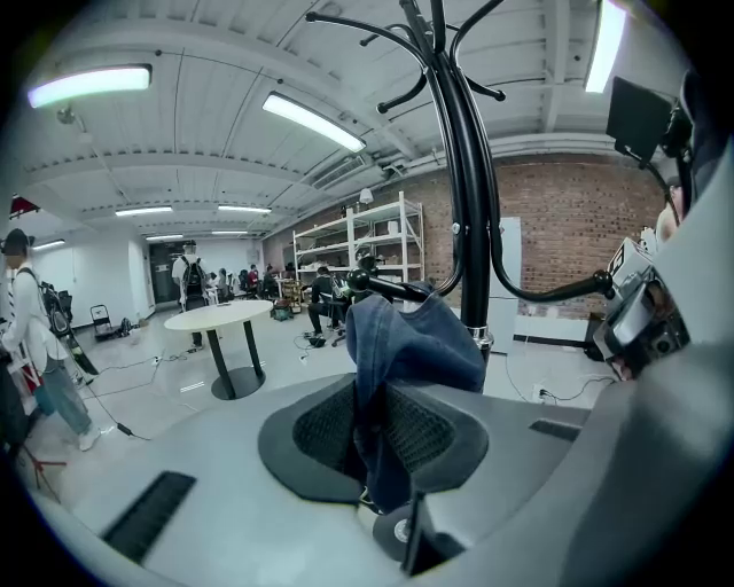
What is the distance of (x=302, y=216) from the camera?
447.5 cm

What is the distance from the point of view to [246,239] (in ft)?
16.747

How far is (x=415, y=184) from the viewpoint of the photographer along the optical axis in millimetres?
2555

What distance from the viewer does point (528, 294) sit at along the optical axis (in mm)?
137

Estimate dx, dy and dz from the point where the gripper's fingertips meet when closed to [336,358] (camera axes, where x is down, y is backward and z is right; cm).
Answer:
(74.2, -182.8, -36.3)

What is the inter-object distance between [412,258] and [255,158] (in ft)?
10.123

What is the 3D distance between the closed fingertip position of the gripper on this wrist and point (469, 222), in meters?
0.170

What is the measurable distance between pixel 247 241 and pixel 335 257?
3.731 m

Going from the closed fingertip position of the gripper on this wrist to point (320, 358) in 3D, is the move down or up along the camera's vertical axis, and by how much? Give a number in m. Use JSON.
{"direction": "down", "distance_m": 0.751}

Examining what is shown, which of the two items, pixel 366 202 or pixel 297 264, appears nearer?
pixel 366 202

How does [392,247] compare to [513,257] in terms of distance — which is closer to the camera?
[513,257]

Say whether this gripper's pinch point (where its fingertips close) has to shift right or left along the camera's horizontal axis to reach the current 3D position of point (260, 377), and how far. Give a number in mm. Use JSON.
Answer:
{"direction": "left", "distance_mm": 1084}

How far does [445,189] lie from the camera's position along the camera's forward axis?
2.289 m

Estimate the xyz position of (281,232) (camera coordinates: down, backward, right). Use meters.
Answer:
(-1.841, -4.997, -2.687)

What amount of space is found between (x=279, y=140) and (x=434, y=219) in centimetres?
256.5

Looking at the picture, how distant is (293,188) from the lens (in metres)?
3.215

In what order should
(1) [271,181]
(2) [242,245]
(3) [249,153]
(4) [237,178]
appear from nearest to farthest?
(3) [249,153], (4) [237,178], (1) [271,181], (2) [242,245]

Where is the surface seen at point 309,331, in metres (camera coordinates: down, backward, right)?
(0.691, -2.766, -0.963)

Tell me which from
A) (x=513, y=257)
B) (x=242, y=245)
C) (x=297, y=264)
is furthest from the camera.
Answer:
(x=242, y=245)

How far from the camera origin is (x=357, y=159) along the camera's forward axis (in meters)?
2.258

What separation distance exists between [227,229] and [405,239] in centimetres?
561.9

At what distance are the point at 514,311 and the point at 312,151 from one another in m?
3.461

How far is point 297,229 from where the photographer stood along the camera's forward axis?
15.650 feet

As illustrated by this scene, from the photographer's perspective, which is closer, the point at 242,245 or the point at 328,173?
the point at 328,173

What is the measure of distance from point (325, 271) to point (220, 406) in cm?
198.0

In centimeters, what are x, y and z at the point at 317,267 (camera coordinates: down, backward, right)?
(-49.7, -367.3, -108.3)

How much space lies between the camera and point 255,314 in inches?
46.98
